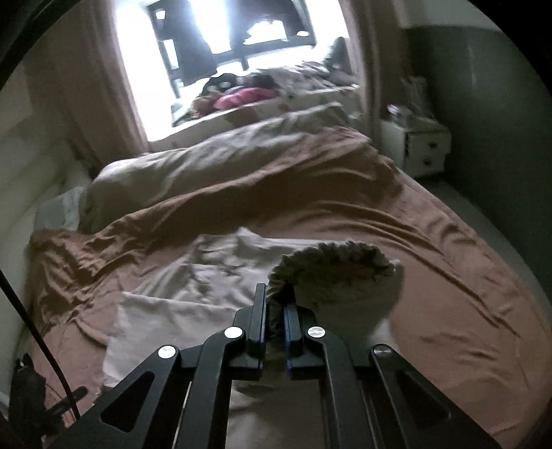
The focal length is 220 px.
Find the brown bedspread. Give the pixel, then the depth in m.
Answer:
(452, 278), 0.354 m

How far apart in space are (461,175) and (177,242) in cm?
157.9

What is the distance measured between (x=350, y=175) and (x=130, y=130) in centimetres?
128.2

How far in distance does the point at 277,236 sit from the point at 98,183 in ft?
3.063

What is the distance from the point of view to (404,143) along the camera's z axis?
1.035 metres

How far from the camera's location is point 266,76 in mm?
1263

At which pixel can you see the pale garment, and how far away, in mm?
[212,278], 511 mm

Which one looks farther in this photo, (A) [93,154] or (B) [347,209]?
(A) [93,154]

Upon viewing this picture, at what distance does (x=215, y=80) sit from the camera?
1.559m

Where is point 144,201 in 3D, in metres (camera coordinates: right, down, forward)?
(-0.571, -0.108, 0.851)

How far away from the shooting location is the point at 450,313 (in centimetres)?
30.1

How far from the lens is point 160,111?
5.345ft

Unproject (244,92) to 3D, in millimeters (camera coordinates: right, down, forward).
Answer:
(-209, -894, 1305)

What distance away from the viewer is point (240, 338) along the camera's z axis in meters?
0.077

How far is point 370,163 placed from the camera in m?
0.632

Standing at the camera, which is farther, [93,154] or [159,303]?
[93,154]

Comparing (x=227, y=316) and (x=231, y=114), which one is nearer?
(x=227, y=316)

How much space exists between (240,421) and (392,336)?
0.295 metres

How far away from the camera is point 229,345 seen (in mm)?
73
